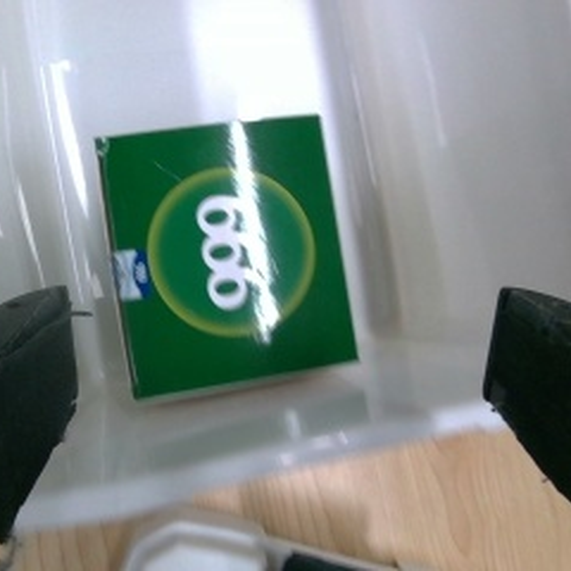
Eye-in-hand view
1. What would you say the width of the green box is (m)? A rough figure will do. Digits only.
0.07
